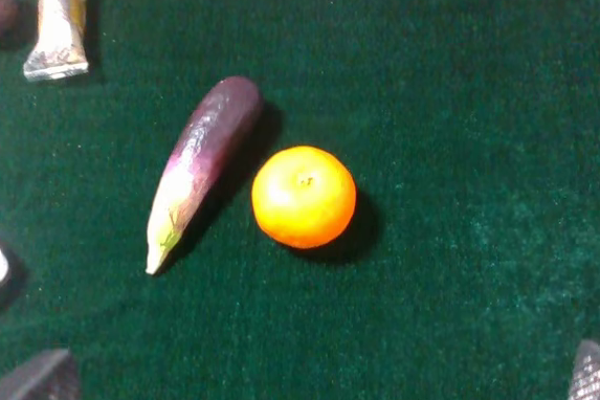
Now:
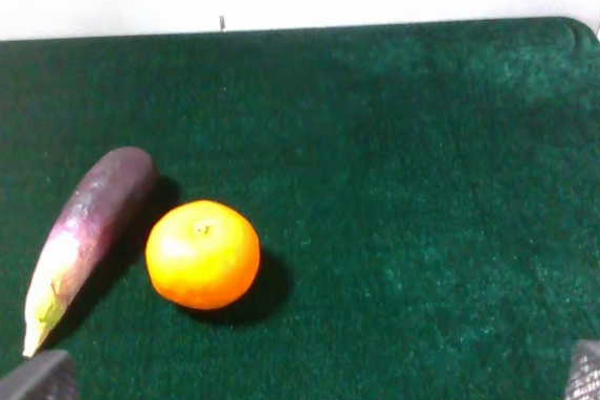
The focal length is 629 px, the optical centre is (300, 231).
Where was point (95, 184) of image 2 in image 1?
[207, 118]
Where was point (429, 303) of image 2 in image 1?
[512, 260]
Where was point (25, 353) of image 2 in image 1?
[148, 270]
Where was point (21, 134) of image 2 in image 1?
[134, 43]
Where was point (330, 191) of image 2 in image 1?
[428, 131]
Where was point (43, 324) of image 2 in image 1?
[163, 247]
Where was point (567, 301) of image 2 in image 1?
out of view
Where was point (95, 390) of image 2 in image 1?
[206, 309]
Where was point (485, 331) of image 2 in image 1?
[562, 294]
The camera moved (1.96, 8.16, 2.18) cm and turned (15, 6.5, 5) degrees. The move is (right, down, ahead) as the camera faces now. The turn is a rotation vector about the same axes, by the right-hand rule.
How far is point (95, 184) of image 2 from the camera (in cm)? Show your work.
Match in image 1: (207, 118)
Lens distortion: small
Without the rotation = (207, 118) rotated by (-15, -6.5, -5) degrees = (131, 295)
Parallax in y = 295 - 184 = 111 px
Pixels from centre = 295 - 231 = 64 px
Depth = (focal length × move down - pixels from centre × move ahead) / parallax = (629 × 8.16 - 64 × 2.18) / 111 = (5132.64 - 139.52) / 111 = 4993.12 / 111 = 45.0 cm
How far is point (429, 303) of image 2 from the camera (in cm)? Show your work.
Match in image 1: (512, 260)
Lens distortion: small
Without the rotation = (512, 260) rotated by (-15, -6.5, -5) degrees = (451, 411)
Parallax in y = 411 - 303 = 108 px
Pixels from centre = 411 - 231 = 180 px
Depth = (focal length × move down - pixels from centre × move ahead) / parallax = (629 × 8.16 - 180 × 2.18) / 108 = (5132.64 - 392.4) / 108 = 4740.24 / 108 = 43.9 cm
